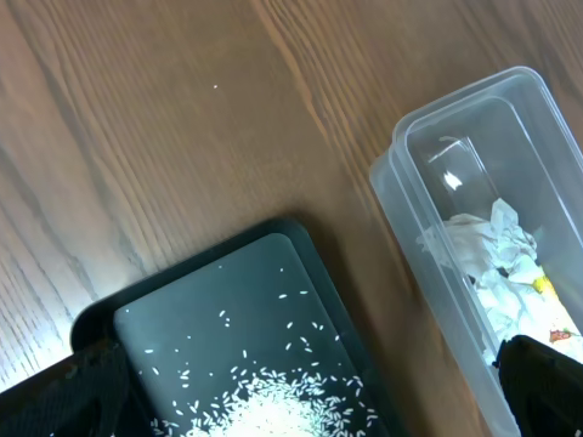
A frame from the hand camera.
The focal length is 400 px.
(1) I'm checking: pixel (545, 113) further than 10 centimetres from the camera?
Solution: Yep.
(2) Find the depth of pixel (435, 134). Roughly is fine.
Solution: ~34 centimetres.
(3) how far away is pixel (95, 45) from the camera in this shot
Roughly is fine.
Solution: ~35 centimetres.
(4) Please compute the straight-line distance between pixel (435, 134) and pixel (255, 213). Roughly is fine.
Solution: ~17 centimetres.
